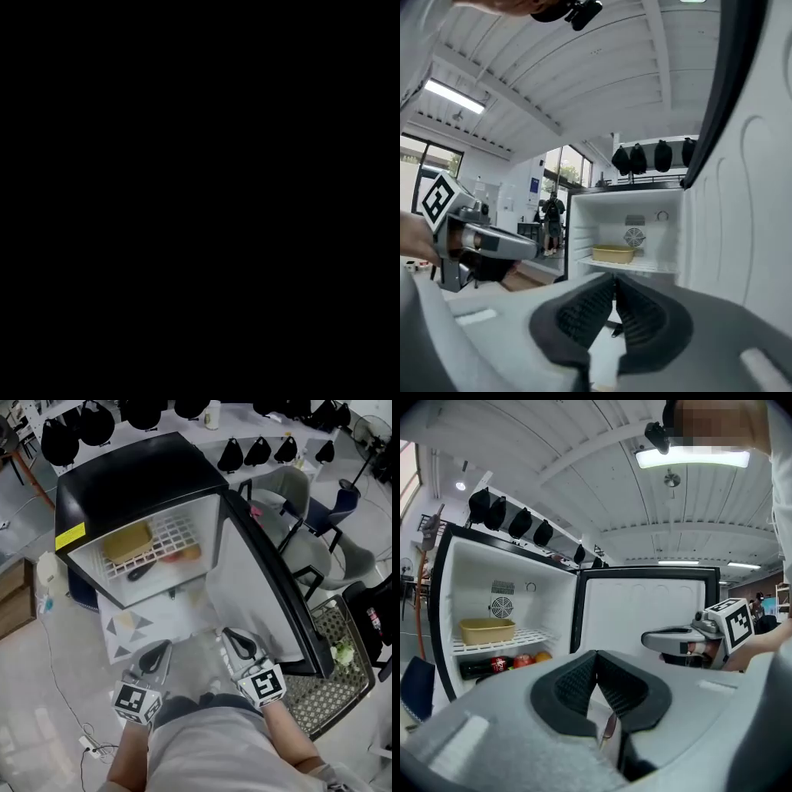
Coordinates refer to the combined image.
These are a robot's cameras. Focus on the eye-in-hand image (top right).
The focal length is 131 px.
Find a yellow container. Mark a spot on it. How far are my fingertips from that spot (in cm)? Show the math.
Where the fingertips would meet: pixel (606, 269), depth ≈ 10.7 cm
Yellow container: pixel (612, 255), depth ≈ 46.2 cm
Forward = object depth - fingertip depth = 46.2 - 10.7 = 35.5 cm
Right of the fingertips ≈ 0.2 cm
Down from the fingertips ≈ 11.8 cm
Total distance = sqrt(forward^2 + right^2 + down^2) = sqrt(35.5^2 + 0.2^2 + 11.8^2) = 37.4 cm
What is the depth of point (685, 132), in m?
2.22
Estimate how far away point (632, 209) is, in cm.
59.4
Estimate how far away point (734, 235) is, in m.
0.10
